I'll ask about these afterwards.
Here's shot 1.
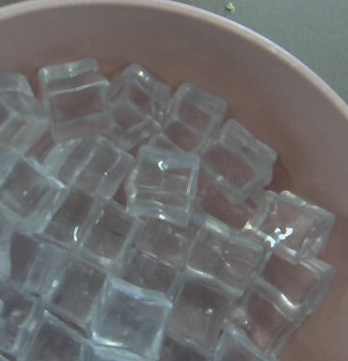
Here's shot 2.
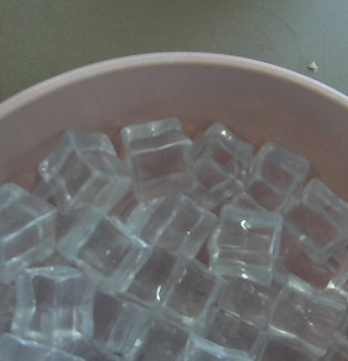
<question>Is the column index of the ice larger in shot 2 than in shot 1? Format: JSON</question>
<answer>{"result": "yes"}</answer>
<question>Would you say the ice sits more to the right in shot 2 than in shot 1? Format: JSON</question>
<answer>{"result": "yes"}</answer>
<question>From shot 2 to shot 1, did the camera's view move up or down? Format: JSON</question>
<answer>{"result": "down"}</answer>
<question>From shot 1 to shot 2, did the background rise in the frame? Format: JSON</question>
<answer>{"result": "no"}</answer>
